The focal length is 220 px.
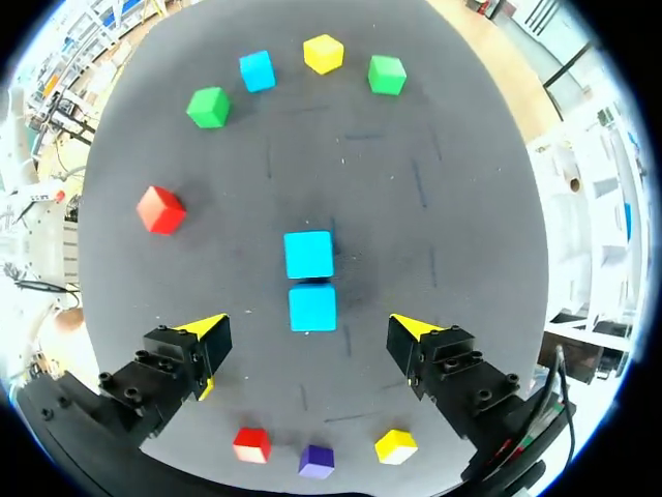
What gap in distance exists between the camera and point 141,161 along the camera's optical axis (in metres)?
0.183

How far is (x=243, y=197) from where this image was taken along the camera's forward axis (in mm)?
177

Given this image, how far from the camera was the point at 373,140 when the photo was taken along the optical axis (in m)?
0.178

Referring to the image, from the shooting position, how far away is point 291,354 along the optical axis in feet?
0.552

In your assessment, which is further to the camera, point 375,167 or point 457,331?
point 375,167

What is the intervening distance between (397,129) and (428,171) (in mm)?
49

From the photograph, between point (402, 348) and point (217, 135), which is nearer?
point (402, 348)

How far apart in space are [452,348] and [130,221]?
29.1 centimetres

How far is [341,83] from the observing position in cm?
18.3

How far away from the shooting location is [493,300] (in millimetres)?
167

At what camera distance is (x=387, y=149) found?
17.8 centimetres

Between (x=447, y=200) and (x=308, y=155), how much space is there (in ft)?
0.434

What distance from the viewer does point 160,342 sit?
5.5 centimetres

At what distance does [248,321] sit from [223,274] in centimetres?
4.5

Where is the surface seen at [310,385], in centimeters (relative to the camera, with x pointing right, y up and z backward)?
(-0.6, -12.9, -16.6)

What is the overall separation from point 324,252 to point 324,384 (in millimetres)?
123

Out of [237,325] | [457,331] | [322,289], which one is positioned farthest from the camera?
[237,325]

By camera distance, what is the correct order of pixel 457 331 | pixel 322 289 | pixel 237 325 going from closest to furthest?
pixel 457 331
pixel 322 289
pixel 237 325

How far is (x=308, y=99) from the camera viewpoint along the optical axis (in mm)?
182

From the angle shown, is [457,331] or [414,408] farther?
[414,408]

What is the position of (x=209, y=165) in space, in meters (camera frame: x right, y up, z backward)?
(-0.102, 0.072, -0.180)

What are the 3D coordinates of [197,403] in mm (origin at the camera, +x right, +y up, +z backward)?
(-133, -179, -164)

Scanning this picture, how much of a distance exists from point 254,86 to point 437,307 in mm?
277
